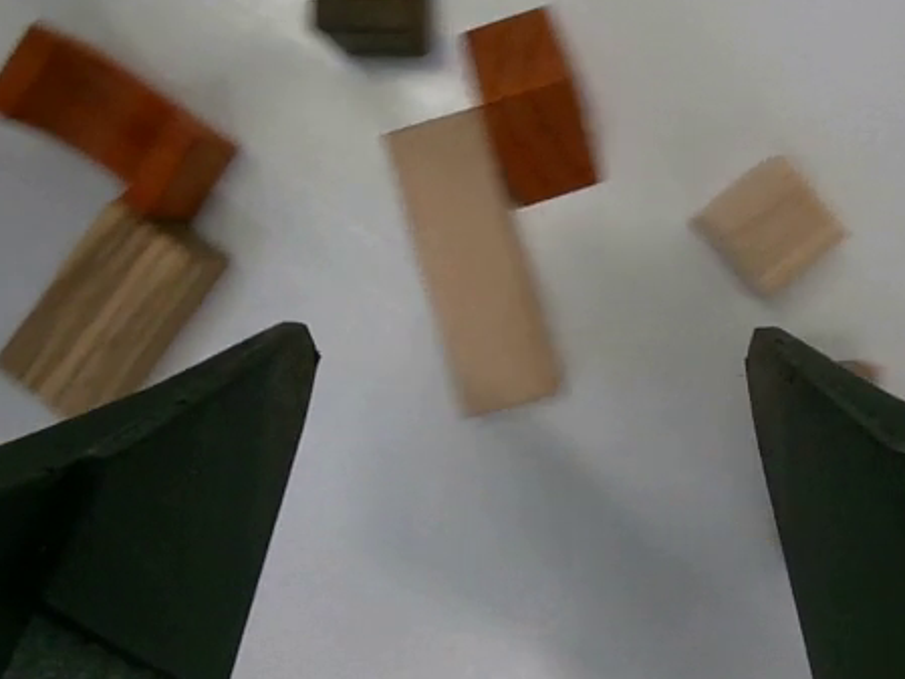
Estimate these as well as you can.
how far sideways is the tan block at pixel [770, 226] from the tool tip
(Unit: millimetres) Roughly is fine.
65mm right

How far does the dark brown block at pixel [525, 75] sit to either side of the jaws (millimetres)? Roughly is fine.
4mm left

